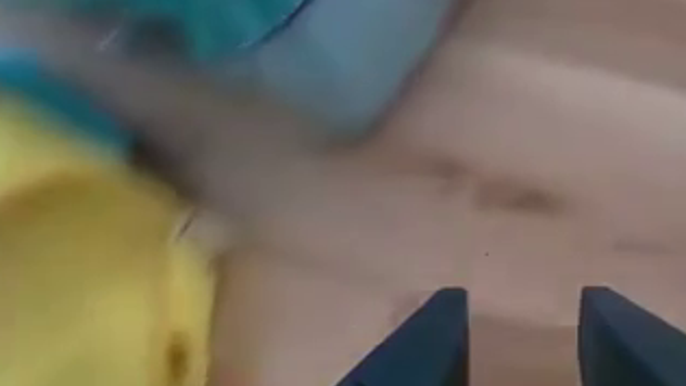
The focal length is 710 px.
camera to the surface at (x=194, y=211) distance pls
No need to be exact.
Close to 26 centimetres.
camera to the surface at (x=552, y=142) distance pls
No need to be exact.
Close to 24 centimetres.
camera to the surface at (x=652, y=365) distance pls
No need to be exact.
Close to 7 centimetres.
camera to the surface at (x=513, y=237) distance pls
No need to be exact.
Close to 23 centimetres.
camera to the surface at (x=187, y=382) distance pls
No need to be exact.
Close to 23 centimetres.
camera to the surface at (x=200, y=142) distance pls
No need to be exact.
Close to 27 centimetres.
